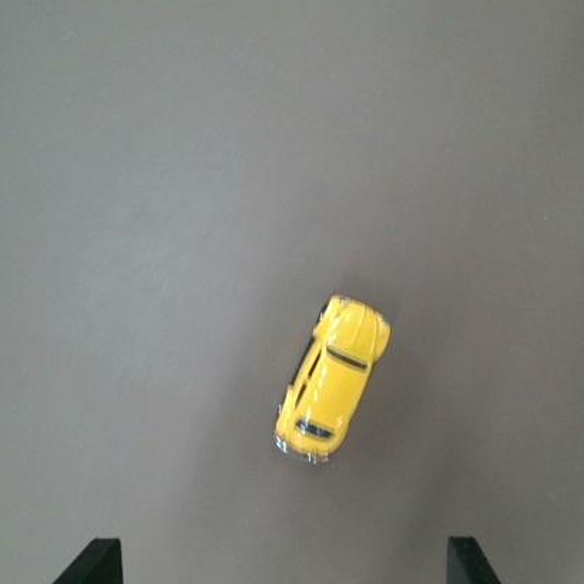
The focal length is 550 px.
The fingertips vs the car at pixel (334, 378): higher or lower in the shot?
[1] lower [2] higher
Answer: 1
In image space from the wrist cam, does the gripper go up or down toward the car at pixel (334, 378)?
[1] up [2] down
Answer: 1
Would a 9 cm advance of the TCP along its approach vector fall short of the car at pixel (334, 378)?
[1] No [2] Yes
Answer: 2
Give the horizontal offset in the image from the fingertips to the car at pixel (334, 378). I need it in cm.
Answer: 1.9 cm right
